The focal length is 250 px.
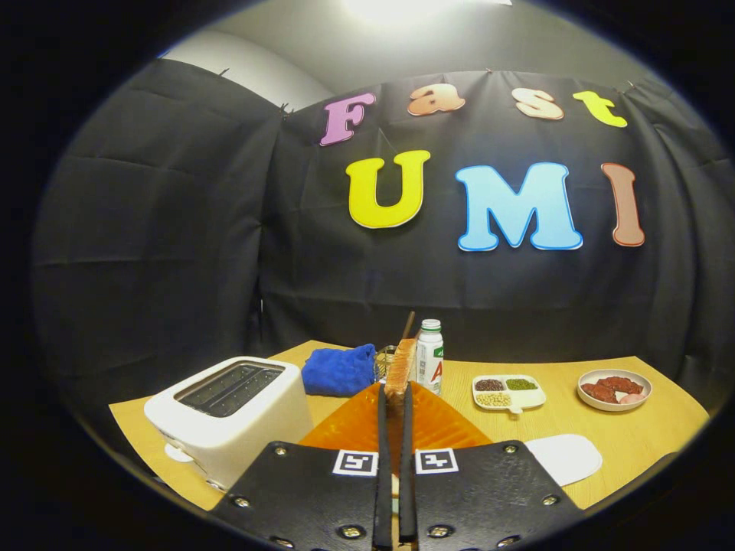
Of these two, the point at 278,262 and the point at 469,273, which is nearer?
the point at 469,273

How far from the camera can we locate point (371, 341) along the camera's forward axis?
0.833 meters

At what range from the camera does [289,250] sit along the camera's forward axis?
1.022 m

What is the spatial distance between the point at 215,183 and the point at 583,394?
1427mm

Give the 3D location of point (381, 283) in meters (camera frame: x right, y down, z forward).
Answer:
(0.045, 0.030, 0.814)

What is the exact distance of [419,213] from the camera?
0.757 metres

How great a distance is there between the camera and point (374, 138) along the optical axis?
2.816 ft

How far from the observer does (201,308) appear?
0.845 metres

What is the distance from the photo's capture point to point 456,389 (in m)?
0.506

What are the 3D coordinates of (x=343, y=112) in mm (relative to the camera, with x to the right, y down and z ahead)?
(-145, -887, 943)

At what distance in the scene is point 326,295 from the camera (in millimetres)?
922

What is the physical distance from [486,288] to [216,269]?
39.56 inches

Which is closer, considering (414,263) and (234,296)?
(414,263)

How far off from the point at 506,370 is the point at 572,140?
87.8 centimetres

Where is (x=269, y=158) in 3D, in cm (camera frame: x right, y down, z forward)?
(-52.6, -68.9, 109.6)

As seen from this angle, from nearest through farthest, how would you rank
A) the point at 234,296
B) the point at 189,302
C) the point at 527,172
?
the point at 527,172, the point at 189,302, the point at 234,296

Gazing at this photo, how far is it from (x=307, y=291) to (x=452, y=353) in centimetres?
59.6

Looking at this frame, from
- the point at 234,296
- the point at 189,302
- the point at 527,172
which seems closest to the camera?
the point at 527,172

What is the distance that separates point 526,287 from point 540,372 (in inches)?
11.02

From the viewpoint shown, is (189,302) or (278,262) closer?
(189,302)

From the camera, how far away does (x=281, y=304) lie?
3.426 feet

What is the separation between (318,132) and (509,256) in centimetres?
104.8

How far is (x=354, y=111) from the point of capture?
36.06 inches
